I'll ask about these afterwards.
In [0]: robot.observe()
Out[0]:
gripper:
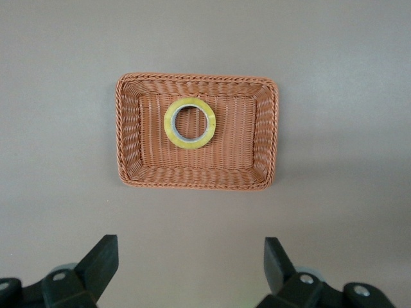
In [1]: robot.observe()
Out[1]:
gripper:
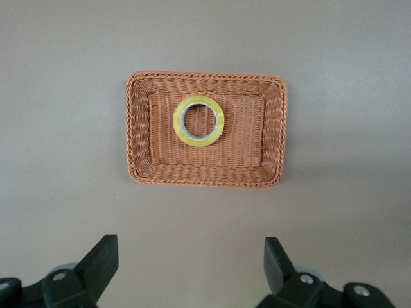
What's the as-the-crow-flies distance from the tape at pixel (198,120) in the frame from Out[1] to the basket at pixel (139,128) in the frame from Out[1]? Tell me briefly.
My estimate is 138 mm.
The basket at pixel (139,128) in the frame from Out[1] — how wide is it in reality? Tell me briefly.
roughly 242 mm
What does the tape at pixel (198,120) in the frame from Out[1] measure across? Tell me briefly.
It measures about 110 mm.
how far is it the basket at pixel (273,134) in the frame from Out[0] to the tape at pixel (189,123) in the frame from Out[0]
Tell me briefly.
It's about 194 mm.
